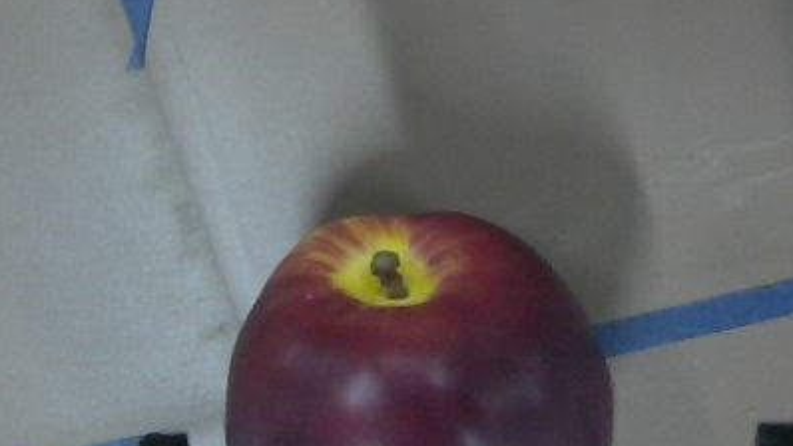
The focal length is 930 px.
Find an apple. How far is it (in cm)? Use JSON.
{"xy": [419, 393], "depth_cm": 16.9}
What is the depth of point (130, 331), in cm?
23.5
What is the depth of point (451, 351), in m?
0.174
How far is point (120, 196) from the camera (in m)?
0.226
